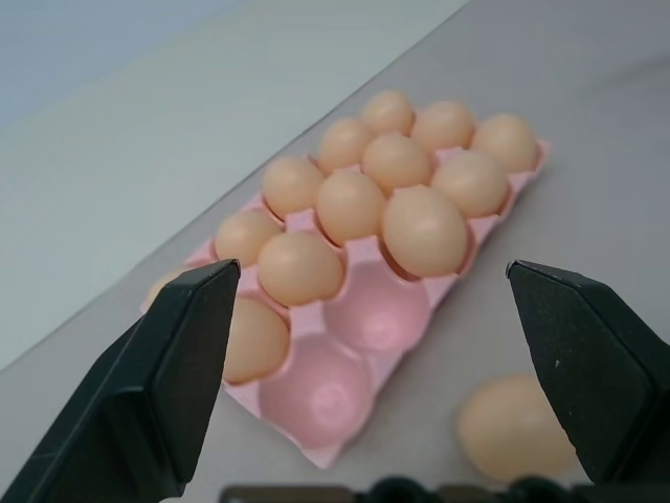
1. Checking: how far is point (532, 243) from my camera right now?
approx. 9.3 in
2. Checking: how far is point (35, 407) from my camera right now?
approx. 8.6 in
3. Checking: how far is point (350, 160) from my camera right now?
approx. 10.0 in
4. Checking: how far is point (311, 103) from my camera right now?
approx. 15.1 in
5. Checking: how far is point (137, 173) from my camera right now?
approx. 14.3 in
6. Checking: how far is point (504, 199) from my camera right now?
approx. 8.7 in
